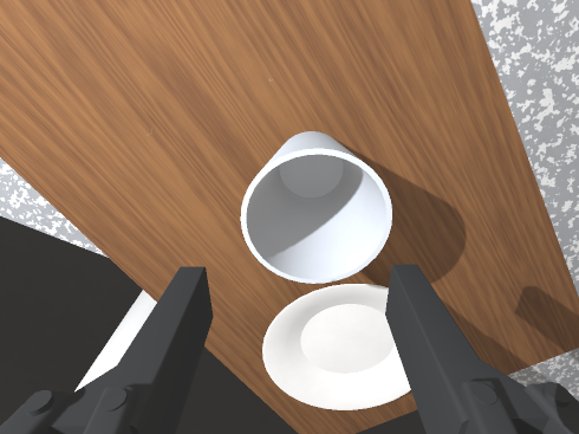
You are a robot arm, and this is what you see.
To be in line with the cup, the fingertips should slide 1.4cm to the right.
The forward offset of the plate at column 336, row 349 from the gripper's fingertips along the approach axis is 15.6cm.
To land the fingertips on the point at column 226, row 44, translate the gripper 4.9cm to the left, 8.5cm up and 15.9cm forward.
